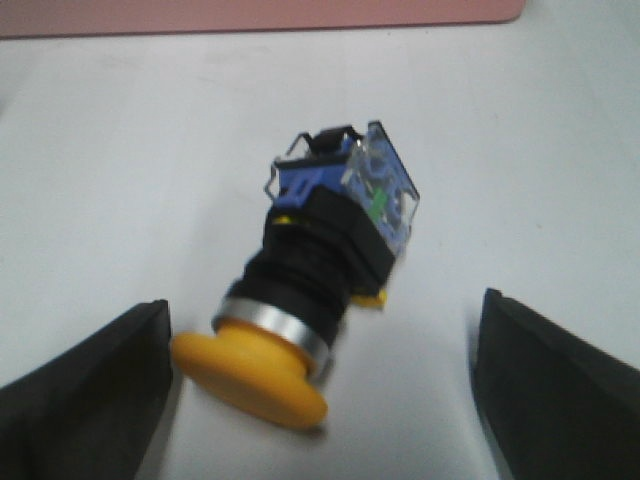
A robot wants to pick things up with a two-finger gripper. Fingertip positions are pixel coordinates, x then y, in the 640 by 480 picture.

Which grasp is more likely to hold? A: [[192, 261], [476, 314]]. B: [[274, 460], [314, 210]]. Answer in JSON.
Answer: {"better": "A", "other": "finger_hits_object"}

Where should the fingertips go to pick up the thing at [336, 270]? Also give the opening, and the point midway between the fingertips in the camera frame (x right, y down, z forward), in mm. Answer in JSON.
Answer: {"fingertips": [[231, 262], [424, 315]], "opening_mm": 57, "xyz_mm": [1, 19, 137]}

